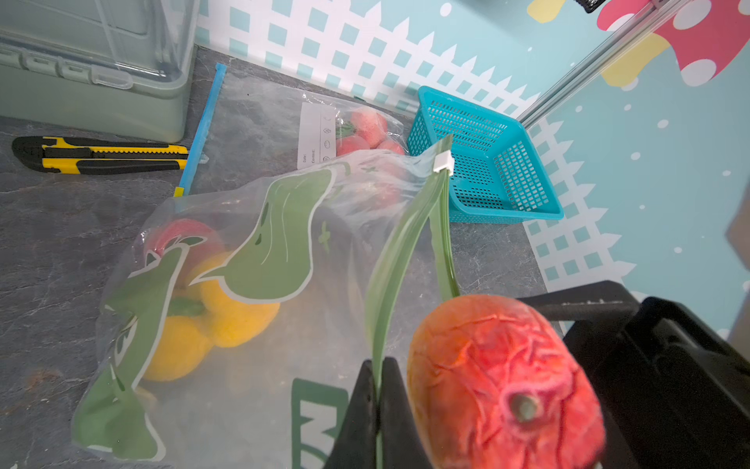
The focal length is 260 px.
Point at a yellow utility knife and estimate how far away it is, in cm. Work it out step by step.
Position in the image: (102, 156)
Edges: (98, 174), (100, 140)
Apparent span = sqrt((100 - 98)^2 + (174 - 140)^2) = 34 px
Physical span ≈ 4.0 cm
Depth = focal length * physical span / apparent span = 260 * 4.0 / 34 = 30.6 cm
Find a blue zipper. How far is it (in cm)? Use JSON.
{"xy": [202, 121], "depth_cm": 37.4}
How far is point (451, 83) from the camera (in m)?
0.63
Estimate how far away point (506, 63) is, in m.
0.61
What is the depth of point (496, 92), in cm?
67.8
